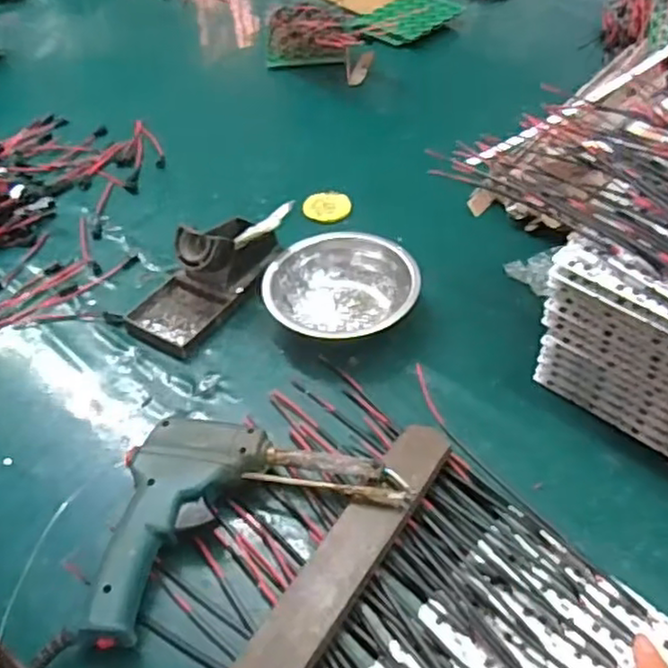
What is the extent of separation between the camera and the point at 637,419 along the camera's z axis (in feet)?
1.611

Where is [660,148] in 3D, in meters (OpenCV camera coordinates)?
(0.243, -0.138, 0.500)

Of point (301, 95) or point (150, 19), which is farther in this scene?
point (150, 19)

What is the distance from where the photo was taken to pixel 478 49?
3.088ft

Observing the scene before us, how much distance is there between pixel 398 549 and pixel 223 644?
11.9 centimetres

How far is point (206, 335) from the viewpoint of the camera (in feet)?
1.920

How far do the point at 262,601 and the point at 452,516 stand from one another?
0.133m

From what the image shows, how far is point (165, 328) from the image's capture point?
58.9cm

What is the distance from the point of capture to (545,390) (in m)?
0.528

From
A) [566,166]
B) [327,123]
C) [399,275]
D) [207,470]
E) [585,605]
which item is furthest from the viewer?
[327,123]

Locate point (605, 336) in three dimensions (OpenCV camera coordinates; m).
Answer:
(0.187, 0.002, 0.469)

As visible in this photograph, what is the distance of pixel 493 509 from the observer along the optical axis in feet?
1.512

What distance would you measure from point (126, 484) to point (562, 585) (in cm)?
28.9

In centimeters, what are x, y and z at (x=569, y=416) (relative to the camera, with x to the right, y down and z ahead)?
(17.6, 6.1, 51.3)

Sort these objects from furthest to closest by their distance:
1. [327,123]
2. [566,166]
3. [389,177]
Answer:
[327,123] → [389,177] → [566,166]

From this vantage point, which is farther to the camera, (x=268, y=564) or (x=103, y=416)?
(x=103, y=416)

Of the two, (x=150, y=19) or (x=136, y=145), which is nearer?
(x=136, y=145)

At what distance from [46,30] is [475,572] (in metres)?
1.302

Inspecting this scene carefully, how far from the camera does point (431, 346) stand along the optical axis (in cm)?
57.3

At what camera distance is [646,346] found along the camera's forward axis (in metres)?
0.449

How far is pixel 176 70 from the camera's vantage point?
94.8 cm

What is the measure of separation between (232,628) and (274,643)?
0.121ft

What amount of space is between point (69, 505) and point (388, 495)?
0.208 meters
